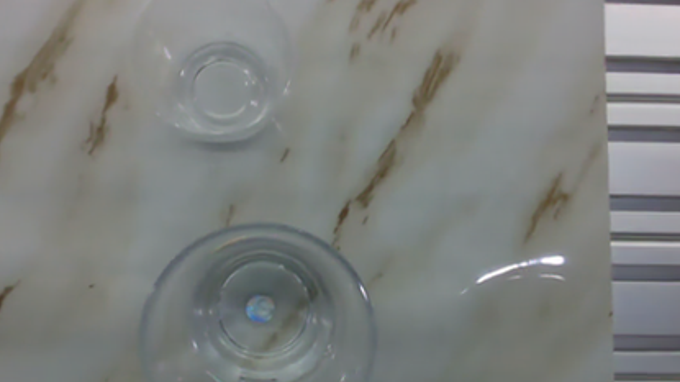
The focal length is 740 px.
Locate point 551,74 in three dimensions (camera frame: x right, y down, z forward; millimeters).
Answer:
(119, -65, 424)

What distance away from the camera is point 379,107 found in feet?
1.362

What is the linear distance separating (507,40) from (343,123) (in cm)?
10.4

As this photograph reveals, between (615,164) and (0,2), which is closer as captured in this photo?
(0,2)

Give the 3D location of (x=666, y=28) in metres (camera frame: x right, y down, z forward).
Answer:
(0.185, -0.092, 0.433)

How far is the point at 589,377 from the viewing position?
418 mm

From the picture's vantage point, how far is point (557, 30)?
426 millimetres

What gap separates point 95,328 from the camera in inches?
15.59

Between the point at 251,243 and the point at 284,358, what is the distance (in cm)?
6.4

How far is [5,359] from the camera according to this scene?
392 millimetres

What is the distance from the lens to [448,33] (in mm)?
420

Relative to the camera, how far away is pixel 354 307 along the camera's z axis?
0.408 metres

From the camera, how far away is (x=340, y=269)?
0.409 meters

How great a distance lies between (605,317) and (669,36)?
0.163 meters

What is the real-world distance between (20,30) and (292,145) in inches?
6.32

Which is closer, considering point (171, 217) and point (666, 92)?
point (171, 217)

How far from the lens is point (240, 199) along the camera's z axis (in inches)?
15.99

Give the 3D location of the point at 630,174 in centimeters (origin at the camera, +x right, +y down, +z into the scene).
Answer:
(16.4, -0.9, 42.8)

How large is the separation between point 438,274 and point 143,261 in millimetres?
163

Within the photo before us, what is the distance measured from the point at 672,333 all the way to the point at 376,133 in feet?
0.665

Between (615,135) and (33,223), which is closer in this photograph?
(33,223)
